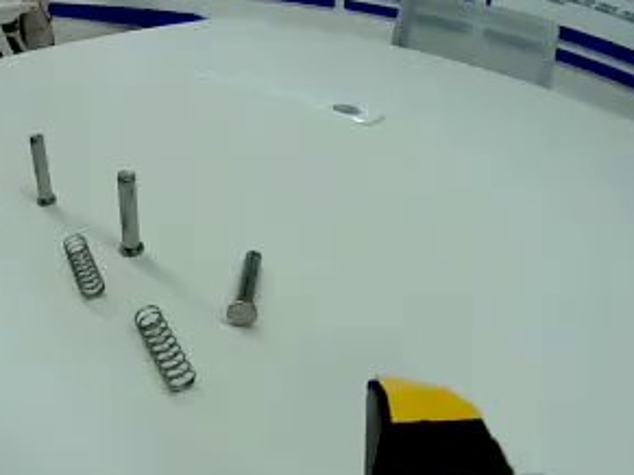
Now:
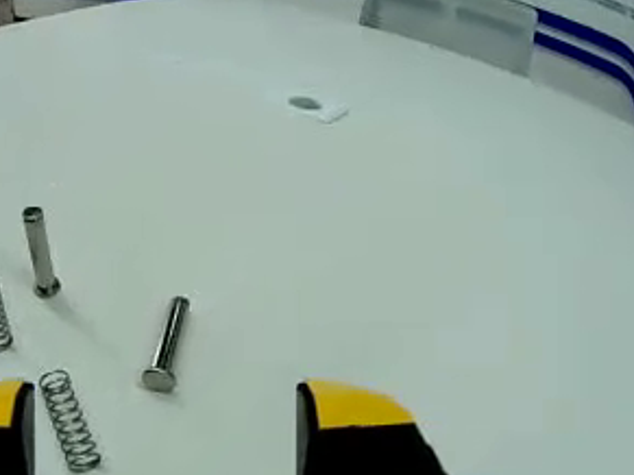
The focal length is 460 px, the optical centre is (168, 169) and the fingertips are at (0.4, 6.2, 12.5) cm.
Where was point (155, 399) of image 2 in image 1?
[238, 333]
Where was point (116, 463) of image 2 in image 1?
[207, 386]
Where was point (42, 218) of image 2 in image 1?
[132, 185]
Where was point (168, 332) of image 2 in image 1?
[247, 275]
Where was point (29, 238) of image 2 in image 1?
[120, 203]
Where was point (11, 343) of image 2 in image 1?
[103, 291]
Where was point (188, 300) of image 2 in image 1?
[260, 254]
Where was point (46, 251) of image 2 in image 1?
[134, 218]
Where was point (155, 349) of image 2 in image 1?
[237, 289]
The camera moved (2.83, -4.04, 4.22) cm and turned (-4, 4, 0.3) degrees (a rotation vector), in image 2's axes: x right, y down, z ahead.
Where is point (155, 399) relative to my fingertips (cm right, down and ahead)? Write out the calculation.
Match in image 1: (238, 333)
Lens distortion: too large to triangulate
Depth: about 20.6 cm
Right of the camera: about -0.6 cm
Down from the camera: about 11.3 cm
Offset = (right, down, depth) - fingertips = (-0.6, 11.3, 20.6) - (0.4, 6.2, 12.5) = (-1.0, 5.1, 8.1) cm
Would the fingertips close on that exact spot? no
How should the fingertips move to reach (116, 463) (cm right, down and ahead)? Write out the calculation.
Match in image 1: (207, 386)
Lens distortion: too large to triangulate
Depth: about 17.5 cm
Right of the camera: about -2.3 cm
Down from the camera: about 13.2 cm
Offset = (right, down, depth) - fingertips = (-2.3, 13.2, 17.5) - (0.4, 6.2, 12.5) = (-2.7, 7.0, 5.0) cm
Would the fingertips close on that exact spot? no
